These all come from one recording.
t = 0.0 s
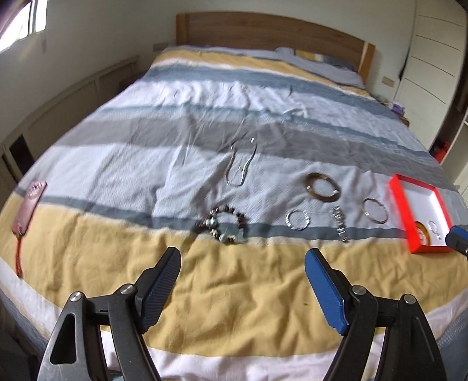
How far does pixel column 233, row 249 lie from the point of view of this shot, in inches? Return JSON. {"result_in": 10.4}
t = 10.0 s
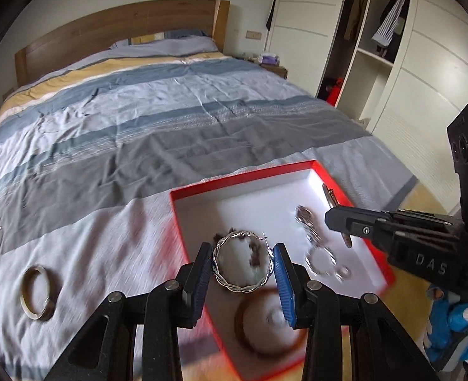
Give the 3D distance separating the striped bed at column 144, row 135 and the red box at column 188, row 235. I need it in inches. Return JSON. {"result_in": 9.7}
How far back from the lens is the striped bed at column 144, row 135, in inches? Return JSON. {"result_in": 13.6}
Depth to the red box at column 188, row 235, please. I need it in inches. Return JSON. {"result_in": 8.1}
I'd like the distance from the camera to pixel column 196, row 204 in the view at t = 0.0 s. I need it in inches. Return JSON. {"result_in": 12.4}
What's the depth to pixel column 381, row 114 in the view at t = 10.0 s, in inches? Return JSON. {"result_in": 34.8}
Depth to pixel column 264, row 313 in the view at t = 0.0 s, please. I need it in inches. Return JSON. {"result_in": 7.8}
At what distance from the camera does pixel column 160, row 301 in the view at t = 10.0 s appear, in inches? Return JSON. {"result_in": 2.6}
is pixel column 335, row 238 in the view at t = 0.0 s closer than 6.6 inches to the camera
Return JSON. {"result": false}
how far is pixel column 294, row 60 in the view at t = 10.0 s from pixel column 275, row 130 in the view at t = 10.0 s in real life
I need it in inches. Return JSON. {"result_in": 57.3}
